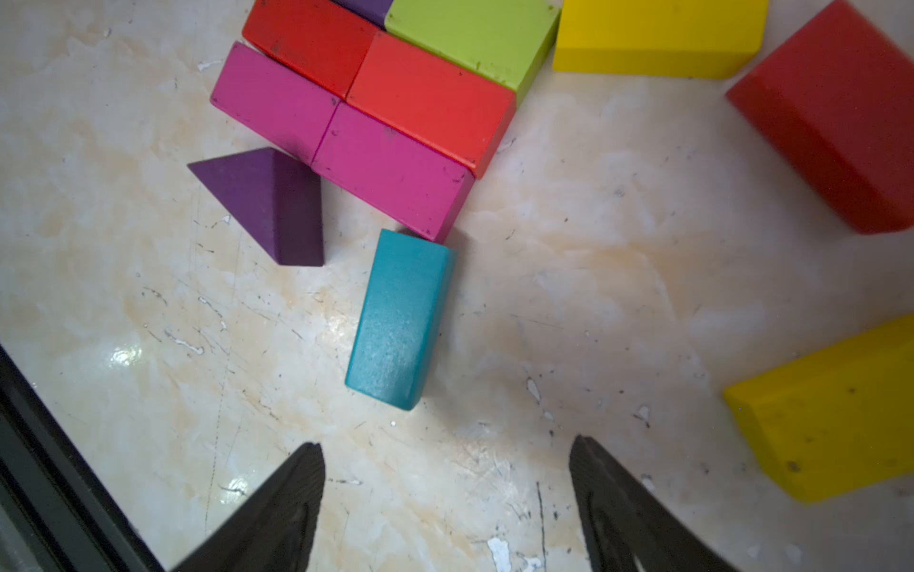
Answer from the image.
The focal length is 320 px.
Q1. In the wrist cam, what up/down offset separates the end effector's pointing axis from the teal block at pixel (414, 265)? A rough figure will do. Say it as you would aloud.
A1. Up: four centimetres

Q2. is the pink wooden block at pixel (417, 185) left of the jaws
Answer yes or no.
A2. Yes

Q3. how far is the hand from the red block at pixel (823, 100) at the finger tips
A rough figure will do. Say it as you would aloud.
A3. Fifteen centimetres

